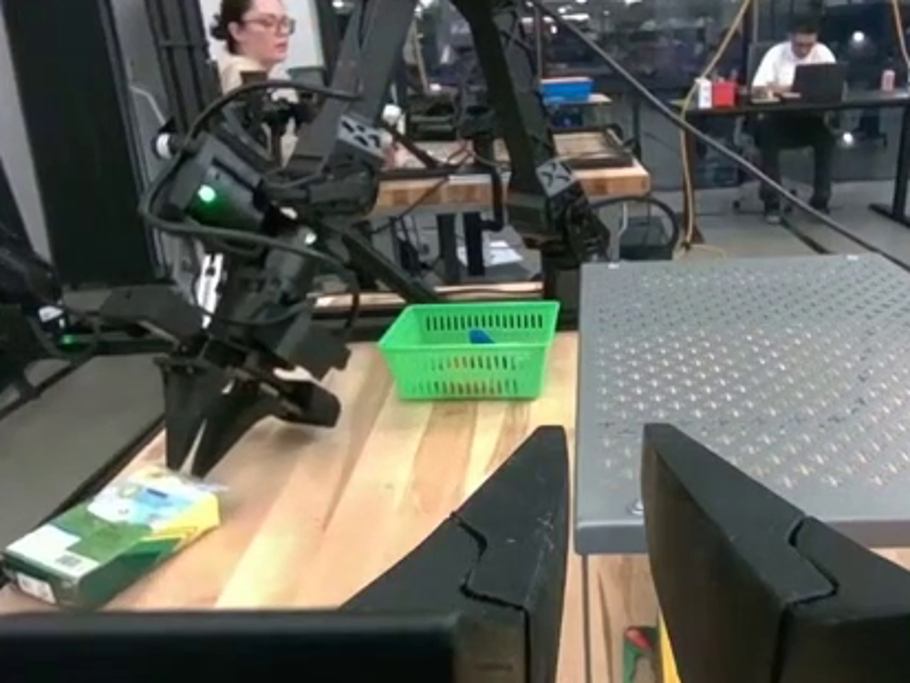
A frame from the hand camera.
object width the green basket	14 cm.
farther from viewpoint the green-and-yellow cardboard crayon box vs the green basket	The green basket.
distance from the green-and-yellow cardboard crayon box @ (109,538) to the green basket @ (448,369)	28 cm.
